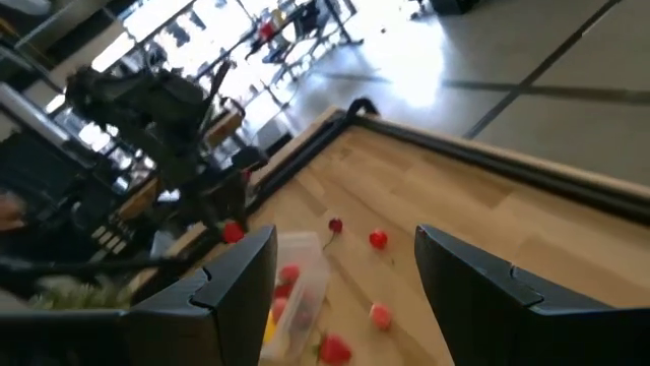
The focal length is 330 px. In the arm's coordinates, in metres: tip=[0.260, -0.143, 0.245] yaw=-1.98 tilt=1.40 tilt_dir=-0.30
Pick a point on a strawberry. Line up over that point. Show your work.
Strawberry: pixel (337, 346)
Going straight down, the gripper lands: below the picture
Offset right in the picture ≈ -0.144 m
Offset up in the picture ≈ 0.131 m
Picture right, in the arm's axes = (cos(yaw), sin(yaw)) = (cos(-1.98), sin(-1.98)) = (-0.398, -0.917)
Picture up, in the arm's axes = (-sin(yaw), cos(yaw)) = (0.917, -0.398)
Move = offset right × picture right + offset up × picture up = -0.144 × (-0.398, -0.917) + 0.131 × (0.917, -0.398) = (0.177, 0.080) m
Target = tip + move = (0.260, -0.143) + (0.177, 0.080) = (0.437, -0.063) m
Length of the move = √(0.177² + 0.080²) = 0.194 m
Lined up already (within 0.02 m)? 0.194 ≥ 0.02, so no
